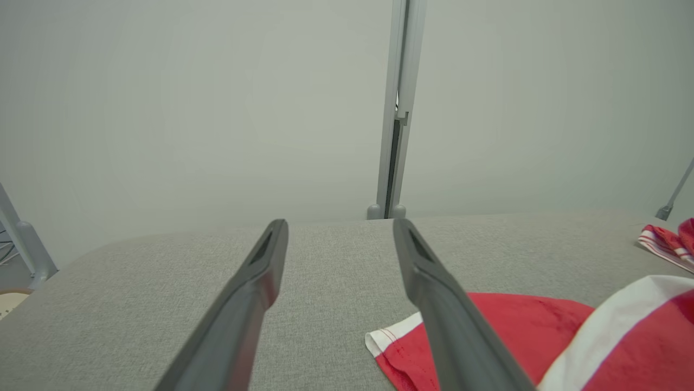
Operator: Find the depth of the spot at (175, 303). (Unit: meters) Roughly is fine. Use a full sentence.
Robot: Along the camera's viewing axis, the spot at (175, 303) is 0.28 m out.
Operator: Between the spot at (194, 190) and the spot at (175, 303), how far is it? (Unit: meters) Roughly is fine. Use a full sentence.
Robot: The spot at (175, 303) and the spot at (194, 190) sit about 0.51 m from each other.
Operator: Check whether the distance from the camera to the spot at (207, 287) exceeds 0.5 m. Answer yes or no.
Robot: No.
Operator: How far do you reckon the spot at (207, 287) is from the spot at (603, 94)? (Unit: meters) Roughly is fine. Use a full sentence.
Robot: The 3D distance between the spot at (207, 287) and the spot at (603, 94) comes to 1.05 m.
